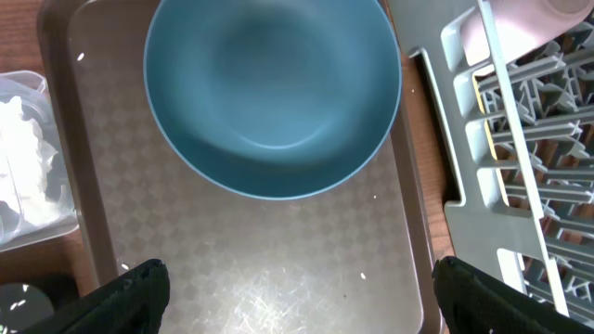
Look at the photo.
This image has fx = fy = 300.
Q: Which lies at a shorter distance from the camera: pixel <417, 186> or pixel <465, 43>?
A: pixel <465, 43>
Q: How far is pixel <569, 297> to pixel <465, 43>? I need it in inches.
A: about 11.0 inches
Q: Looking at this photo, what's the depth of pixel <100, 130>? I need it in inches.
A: about 10.3 inches
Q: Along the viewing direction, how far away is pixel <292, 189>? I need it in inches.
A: about 9.6 inches
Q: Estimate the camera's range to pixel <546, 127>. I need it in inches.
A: about 10.9 inches
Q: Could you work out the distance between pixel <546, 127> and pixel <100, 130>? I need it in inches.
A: about 15.9 inches
